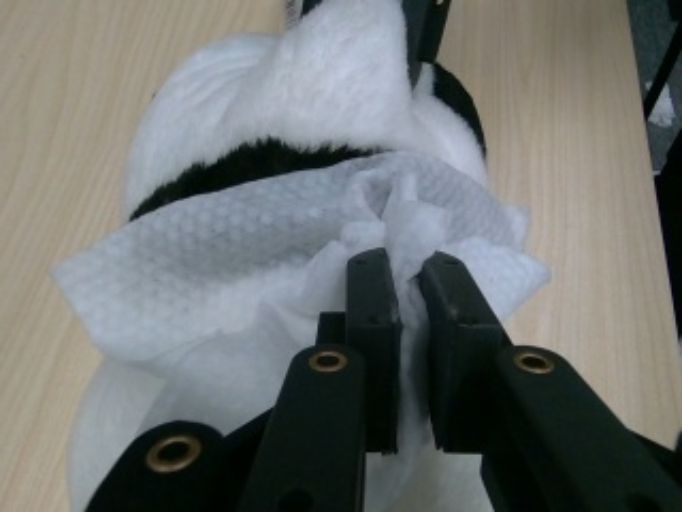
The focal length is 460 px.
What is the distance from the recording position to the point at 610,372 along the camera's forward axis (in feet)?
0.665

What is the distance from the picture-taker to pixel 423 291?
9.4 centimetres

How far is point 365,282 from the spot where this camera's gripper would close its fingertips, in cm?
2.9

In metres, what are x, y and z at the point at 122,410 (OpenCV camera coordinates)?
(-0.054, 0.038, 0.116)

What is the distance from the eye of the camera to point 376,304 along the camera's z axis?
0.079 metres

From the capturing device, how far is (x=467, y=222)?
121 mm

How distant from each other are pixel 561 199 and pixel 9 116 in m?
0.326

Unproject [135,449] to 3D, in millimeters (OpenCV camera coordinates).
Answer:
(-25, 24, 58)

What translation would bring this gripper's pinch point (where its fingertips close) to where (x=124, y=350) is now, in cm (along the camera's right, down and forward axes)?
(-6.6, 1.5, 0.0)

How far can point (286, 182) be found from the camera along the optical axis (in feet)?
0.334

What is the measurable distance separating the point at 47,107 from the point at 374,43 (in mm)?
249

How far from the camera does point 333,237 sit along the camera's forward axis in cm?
10.3

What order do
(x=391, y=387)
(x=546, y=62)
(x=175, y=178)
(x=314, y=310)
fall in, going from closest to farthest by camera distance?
(x=391, y=387), (x=314, y=310), (x=175, y=178), (x=546, y=62)

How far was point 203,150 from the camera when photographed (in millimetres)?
117

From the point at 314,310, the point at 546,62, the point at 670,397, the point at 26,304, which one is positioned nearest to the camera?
the point at 314,310

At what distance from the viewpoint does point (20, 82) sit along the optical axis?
0.979 feet

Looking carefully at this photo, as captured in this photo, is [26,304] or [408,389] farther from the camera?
[26,304]

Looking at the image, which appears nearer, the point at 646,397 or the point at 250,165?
the point at 250,165

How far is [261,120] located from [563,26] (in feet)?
0.870

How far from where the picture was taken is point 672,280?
12.89 inches

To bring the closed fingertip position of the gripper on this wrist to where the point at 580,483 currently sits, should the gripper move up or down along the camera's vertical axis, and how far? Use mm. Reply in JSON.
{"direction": "down", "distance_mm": 16}

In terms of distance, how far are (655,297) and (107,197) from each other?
0.288 meters

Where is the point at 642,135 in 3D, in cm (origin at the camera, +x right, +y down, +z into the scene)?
(17.1, -6.8, 25.3)

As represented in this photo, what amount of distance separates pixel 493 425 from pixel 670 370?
0.595 feet

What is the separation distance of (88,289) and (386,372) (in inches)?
2.84

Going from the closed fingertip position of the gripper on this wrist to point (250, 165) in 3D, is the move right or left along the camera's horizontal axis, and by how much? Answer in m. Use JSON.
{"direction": "left", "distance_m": 0.036}

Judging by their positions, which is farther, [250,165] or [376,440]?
[250,165]
